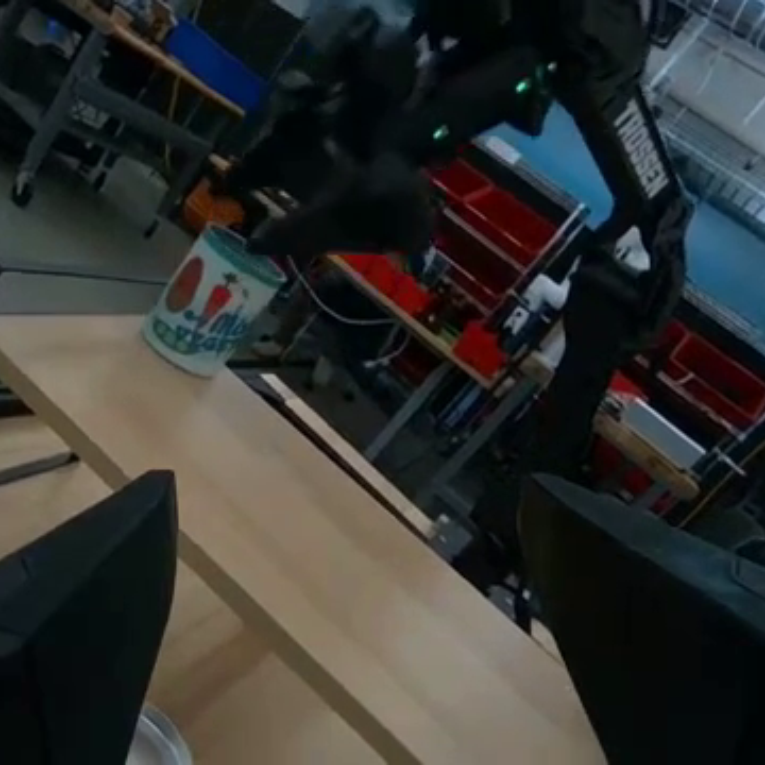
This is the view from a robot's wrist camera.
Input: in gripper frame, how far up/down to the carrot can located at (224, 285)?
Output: down: 33 mm
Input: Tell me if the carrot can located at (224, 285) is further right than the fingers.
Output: no
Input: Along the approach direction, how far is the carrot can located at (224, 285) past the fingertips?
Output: around 341 mm
